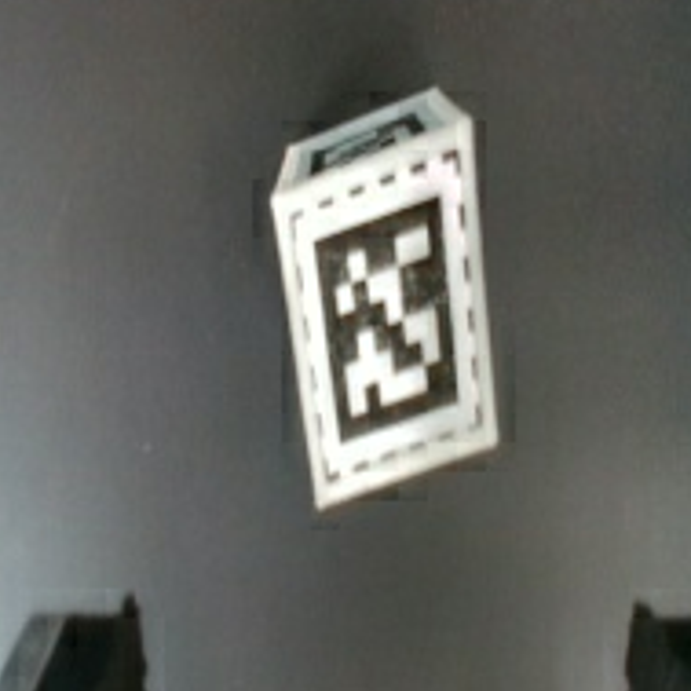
Estimate, in the real 3D scene, the distance from the surface at (349, 85) to the surface at (232, 451). About 5 centimetres.
Report the point-to-point distance between the surface at (85, 294) and the surface at (148, 553). Roughly 4 centimetres.
In three-dimensional space, how far apart are the surface at (217, 583) and the surface at (546, 539)? Straight line: 8 centimetres.
depth of the surface at (232, 451) Approximately 13 centimetres.
Looking at this photo, what's the depth of the surface at (217, 583)? About 13 centimetres from the camera.
